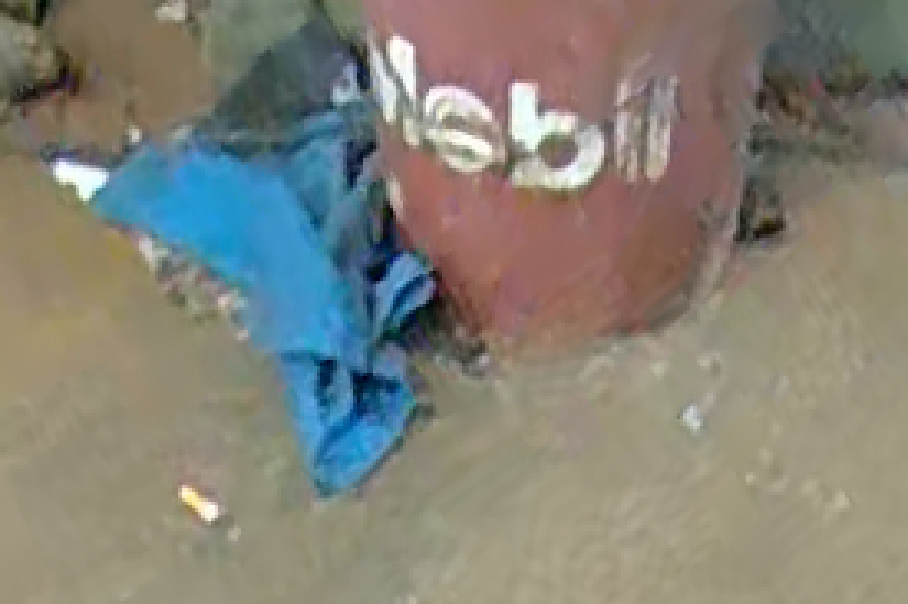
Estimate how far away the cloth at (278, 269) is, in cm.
134.4
